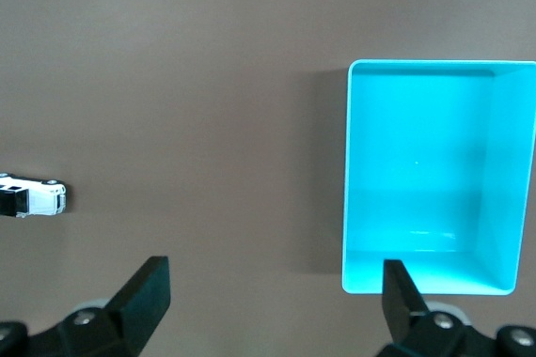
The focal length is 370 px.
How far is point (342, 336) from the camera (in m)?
0.637
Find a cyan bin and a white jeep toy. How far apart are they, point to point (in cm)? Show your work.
Cyan bin: pixel (442, 131), depth ≈ 56.6 cm
White jeep toy: pixel (25, 196), depth ≈ 55.7 cm
Gap in the image plane ≈ 65.3 cm
Depth gap = 56.6 − 55.7 = 0.9 cm
Distance = √(gap in the image plane² + depth gap²) = √(65.3² + 0.9²) = 65.3 cm
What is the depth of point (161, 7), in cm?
53.7
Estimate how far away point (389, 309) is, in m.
0.135
